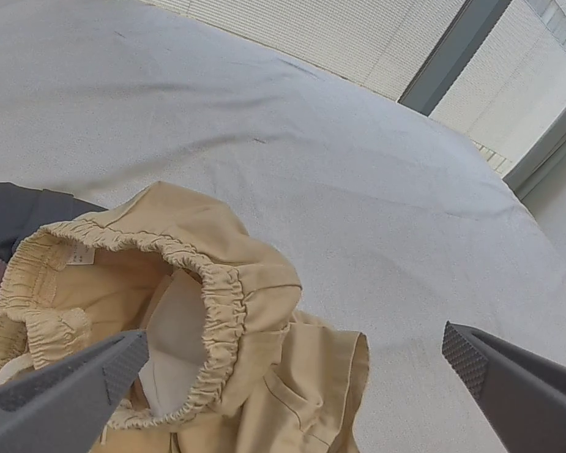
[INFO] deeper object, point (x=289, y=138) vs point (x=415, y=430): point (x=289, y=138)
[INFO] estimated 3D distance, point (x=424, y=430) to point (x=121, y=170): 0.471 m
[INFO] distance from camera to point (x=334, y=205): 0.522 m
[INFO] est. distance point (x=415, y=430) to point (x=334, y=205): 0.345 m
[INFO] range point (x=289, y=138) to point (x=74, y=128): 0.381 m
